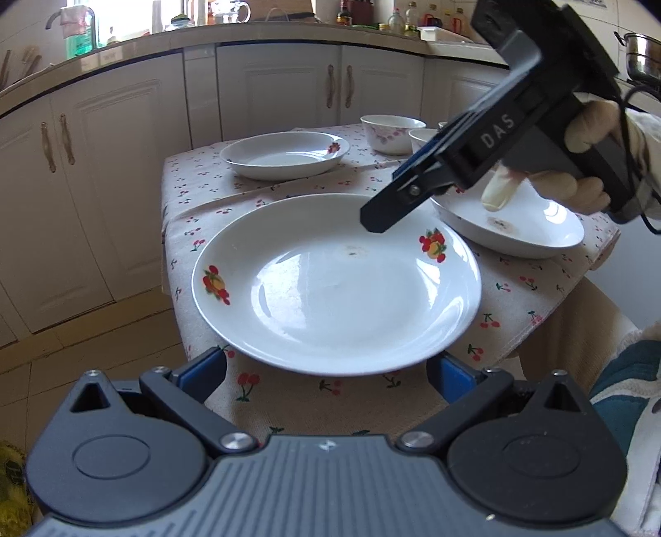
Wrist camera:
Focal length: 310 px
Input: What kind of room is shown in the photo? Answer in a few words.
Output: A kitchen
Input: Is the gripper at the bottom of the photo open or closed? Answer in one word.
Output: Open
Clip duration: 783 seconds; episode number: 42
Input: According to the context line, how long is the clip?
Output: 783 seconds
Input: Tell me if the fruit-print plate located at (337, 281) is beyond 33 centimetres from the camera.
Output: No
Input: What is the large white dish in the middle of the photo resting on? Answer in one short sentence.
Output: It is resting on a table covered with a cherry-print cloth.
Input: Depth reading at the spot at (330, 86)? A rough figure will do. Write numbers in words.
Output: Eighty-one centimetres
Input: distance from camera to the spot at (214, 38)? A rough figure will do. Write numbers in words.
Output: Fifty-four centimetres
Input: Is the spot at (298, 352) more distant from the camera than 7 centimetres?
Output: Yes
